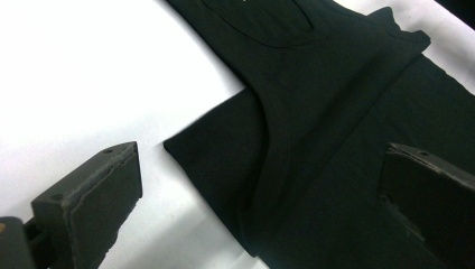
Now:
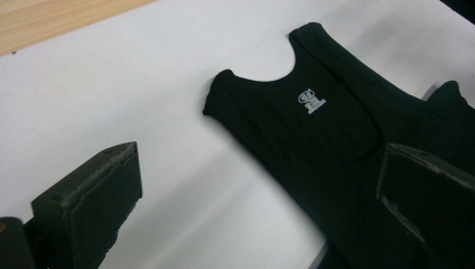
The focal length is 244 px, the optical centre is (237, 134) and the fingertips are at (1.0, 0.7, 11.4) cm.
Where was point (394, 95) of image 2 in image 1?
[330, 5]
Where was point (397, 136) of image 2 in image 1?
[327, 33]
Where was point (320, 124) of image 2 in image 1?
[253, 9]
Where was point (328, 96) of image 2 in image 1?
out of view
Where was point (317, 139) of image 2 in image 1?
[248, 17]
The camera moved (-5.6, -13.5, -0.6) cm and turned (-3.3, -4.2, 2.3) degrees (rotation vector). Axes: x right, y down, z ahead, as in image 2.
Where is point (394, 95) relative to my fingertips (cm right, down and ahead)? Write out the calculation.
In image 1: (330, 5)
Lens distortion: small
With the camera's turn undone = (330, 5) rotated by (3.3, 4.2, -2.3) degrees = (349, -22)
Shift in y = -22 − 95 = -117 px
Pixels from centre = -22 − 134 = -156 px
Depth = (focal length × move down − pixels from centre × move ahead) ÷ shift = (244 × (-13.5) − (-156) × (-0.6)) ÷ (-117) = (-3294 − 93.6) ÷ (-117) = -3387.6 ÷ (-117) = 29.0 cm
Right of the camera ≈ 18.9 cm
Down from the camera ≈ -4.7 cm
Offset = (right, down, depth) − fingertips = (18.9, -4.7, 29.0) − (1.0, 0.7, 11.4) = (17.9, -5.4, 17.6) cm
Between the fingers? no
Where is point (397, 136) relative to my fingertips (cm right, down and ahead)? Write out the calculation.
In image 1: (327, 33)
Lens distortion: small
With the camera's turn undone = (327, 33) rotated by (3.3, 4.2, -2.3) degrees = (346, 9)
Shift in y = 9 − 136 = -127 px
Pixels from centre = 9 − 134 = -125 px
Depth = (focal length × move down − pixels from centre × move ahead) ÷ shift = (244 × (-13.5) − (-125) × (-0.6)) ÷ (-127) = (-3294 − 75) ÷ (-127) = -3369 ÷ (-127) = 26.5 cm
Right of the camera = (x − centre x) × depth ÷ focal length = (397 − 237) × 26.5 ÷ 244 = 17.4 cm
Down from the camera = (y − centre y) × depth ÷ focal length = (136 − 134) × 26.5 ÷ 244 = 0.2 cm
Offset = (right, down, depth) − fingertips = (17.4, 0.2, 26.5) − (1.0, 0.7, 11.4) = (16.4, -0.5, 15.1) cm
Between the fingers? no
